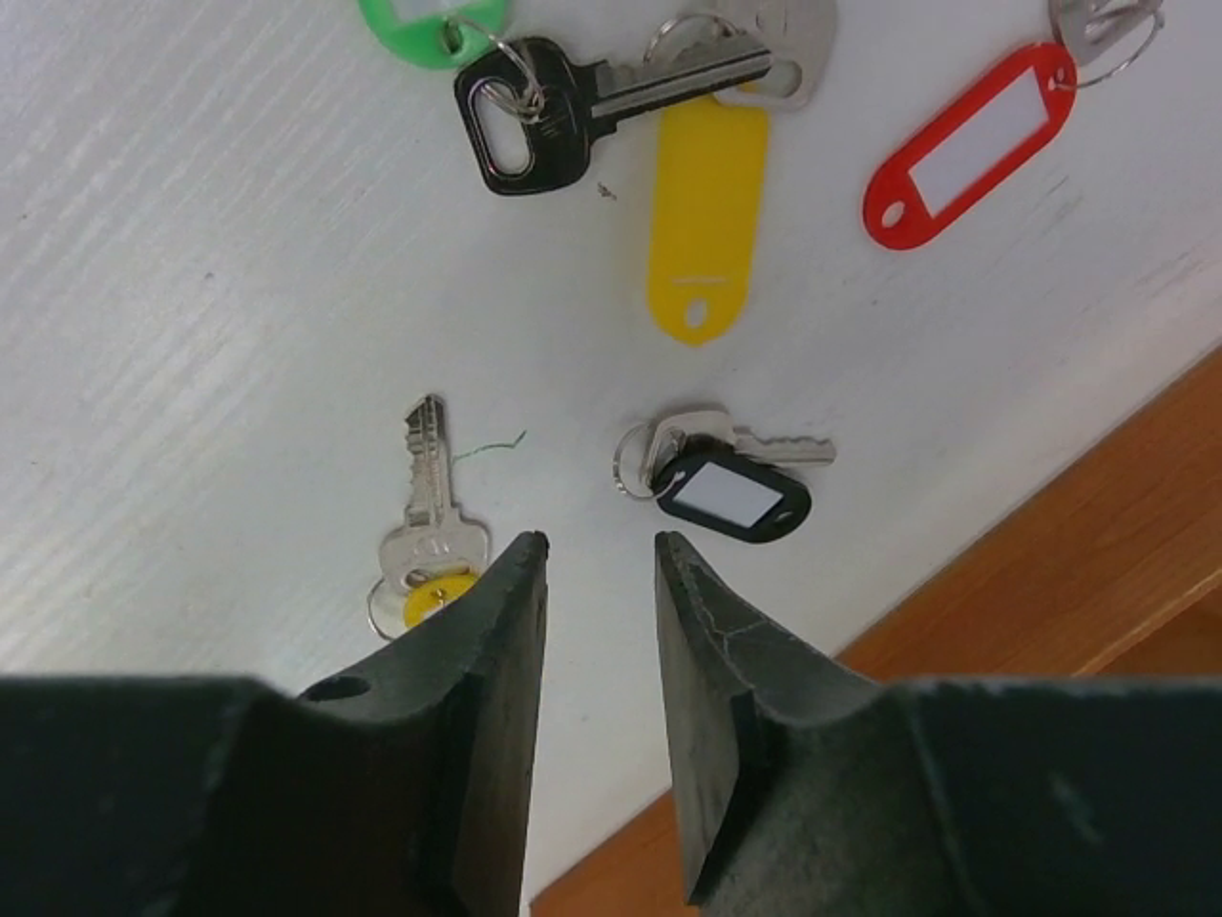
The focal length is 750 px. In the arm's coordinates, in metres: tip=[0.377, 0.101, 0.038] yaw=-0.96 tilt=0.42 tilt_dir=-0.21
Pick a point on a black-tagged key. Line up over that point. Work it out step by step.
Black-tagged key: at (715, 488)
Spot straight below the gripper: (566, 472)
Error right in the image ≈ 0.037 m
Error up in the image ≈ -0.011 m
Image right, in the arm's axes = (cos(yaw), sin(yaw)) = (cos(-0.96), sin(-0.96)) = (0.574, -0.819)
Image up, in the arm's axes = (-sin(yaw), cos(yaw)) = (0.819, 0.574)
Move = error right × image right + error up × image up = 0.037 × (0.574, -0.819) + (-0.011) × (0.819, 0.574) = (0.012, -0.037) m
Target = tip + move = (0.377, 0.101) + (0.012, -0.037) = (0.389, 0.064) m
Distance to move = √(0.012² + (-0.037)²) = 0.039 m
Lined up already (within 0.02 m)? 0.039 ≥ 0.02, so no
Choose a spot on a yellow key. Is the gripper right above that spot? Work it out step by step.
Yellow key: at (711, 142)
Spot straight below the gripper: (566, 472)
Error right in the image ≈ 0.027 m
Error up in the image ≈ 0.070 m
Image right, in the arm's axes = (cos(yaw), sin(yaw)) = (cos(-0.96), sin(-0.96)) = (0.574, -0.819)
Image up, in the arm's axes = (-sin(yaw), cos(yaw)) = (0.819, 0.574)
Move = error right × image right + error up × image up = 0.027 × (0.574, -0.819) + 0.070 × (0.819, 0.574) = (0.073, 0.018) m
Target = tip + move = (0.377, 0.101) + (0.073, 0.018) = (0.450, 0.119) m
Distance to move = √(0.073² + 0.018²) = 0.075 m
Lined up (within 0.02 m)? 0.075 ≥ 0.02, so no
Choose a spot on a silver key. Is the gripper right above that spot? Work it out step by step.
Silver key: at (434, 543)
Spot straight below the gripper: (566, 472)
Error right in the image ≈ -0.031 m
Error up in the image ≈ -0.013 m
Image right, in the arm's axes = (cos(yaw), sin(yaw)) = (cos(-0.96), sin(-0.96)) = (0.574, -0.819)
Image up, in the arm's axes = (-sin(yaw), cos(yaw)) = (0.819, 0.574)
Move = error right × image right + error up × image up = -0.031 × (0.574, -0.819) + (-0.013) × (0.819, 0.574) = (-0.028, 0.018) m
Target = tip + move = (0.377, 0.101) + (-0.028, 0.018) = (0.349, 0.119) m
Distance to move = √((-0.028)² + 0.018²) = 0.033 m
Lined up (within 0.02 m)? 0.033 ≥ 0.02, so no
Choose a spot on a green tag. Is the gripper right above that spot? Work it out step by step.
Green tag: at (434, 42)
Spot straight below the gripper: (566, 472)
Error right in the image ≈ -0.019 m
Error up in the image ≈ 0.086 m
Image right, in the arm's axes = (cos(yaw), sin(yaw)) = (cos(-0.96), sin(-0.96)) = (0.574, -0.819)
Image up, in the arm's axes = (-sin(yaw), cos(yaw)) = (0.819, 0.574)
Move = error right × image right + error up × image up = -0.019 × (0.574, -0.819) + 0.086 × (0.819, 0.574) = (0.060, 0.065) m
Target = tip + move = (0.377, 0.101) + (0.060, 0.065) = (0.437, 0.166) m
Distance to move = √(0.060² + 0.065²) = 0.088 m
Lined up (within 0.02 m)? 0.088 ≥ 0.02, so no
